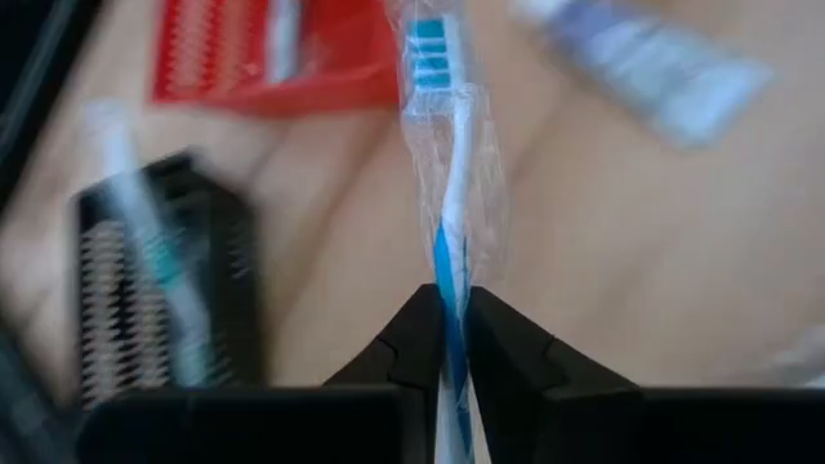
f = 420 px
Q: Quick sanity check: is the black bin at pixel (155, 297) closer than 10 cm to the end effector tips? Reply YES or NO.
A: NO
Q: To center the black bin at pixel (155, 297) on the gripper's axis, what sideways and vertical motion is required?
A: left: 16.2 cm; down: 6.0 cm
